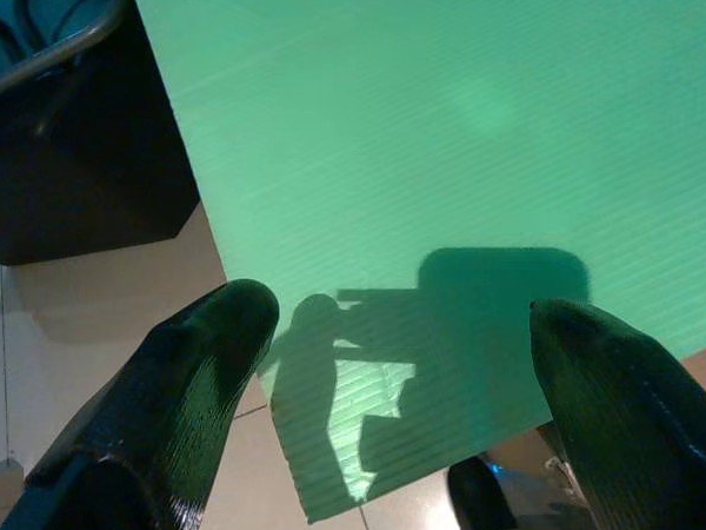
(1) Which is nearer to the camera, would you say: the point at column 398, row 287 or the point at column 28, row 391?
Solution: The point at column 398, row 287
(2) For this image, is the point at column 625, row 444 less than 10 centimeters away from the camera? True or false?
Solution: True
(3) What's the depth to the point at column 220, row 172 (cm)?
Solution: 17.4 centimeters
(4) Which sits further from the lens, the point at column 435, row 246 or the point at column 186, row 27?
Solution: The point at column 186, row 27
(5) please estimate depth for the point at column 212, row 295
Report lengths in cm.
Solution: 9.7 centimeters
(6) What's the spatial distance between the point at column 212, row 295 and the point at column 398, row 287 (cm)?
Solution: 6.3 centimeters
